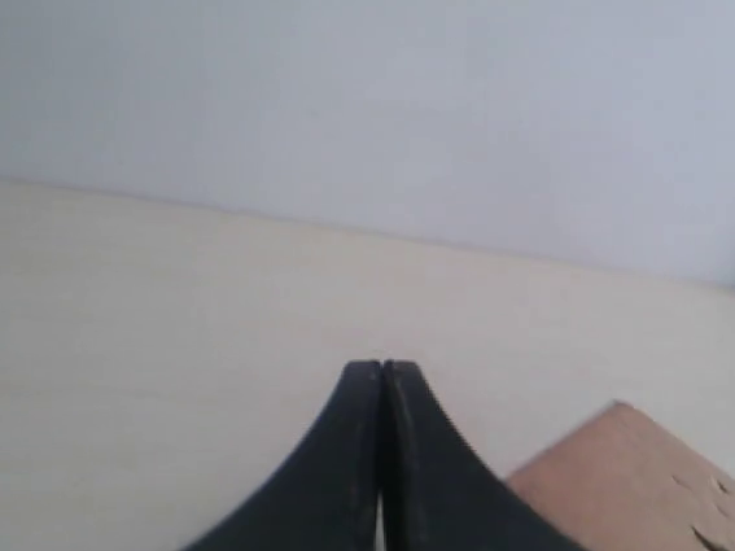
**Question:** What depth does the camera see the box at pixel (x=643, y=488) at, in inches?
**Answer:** 12.7 inches

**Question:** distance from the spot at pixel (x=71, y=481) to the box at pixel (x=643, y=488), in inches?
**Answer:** 12.1 inches

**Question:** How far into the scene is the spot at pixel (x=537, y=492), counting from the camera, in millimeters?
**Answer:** 301 millimeters

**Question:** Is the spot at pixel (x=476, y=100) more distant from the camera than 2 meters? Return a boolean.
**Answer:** false

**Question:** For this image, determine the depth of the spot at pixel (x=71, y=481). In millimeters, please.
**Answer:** 373 millimeters

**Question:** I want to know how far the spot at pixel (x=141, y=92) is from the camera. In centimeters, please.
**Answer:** 61.5 centimeters

